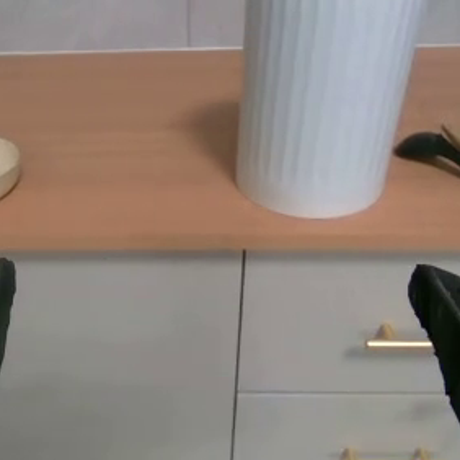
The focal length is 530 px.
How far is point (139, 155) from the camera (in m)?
0.59
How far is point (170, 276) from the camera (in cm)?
51.4
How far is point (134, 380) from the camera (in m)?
0.62
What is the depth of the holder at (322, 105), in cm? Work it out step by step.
Actual size: about 13.3 cm
Endpoints: (241, 101), (401, 110)
Size in pixels = sqrt((401 - 241)^2 + (110 - 101)^2) = 160 px
Distance = focal length * actual size / size in pixels = 530 * 13.3 / 160 = 44.1 cm
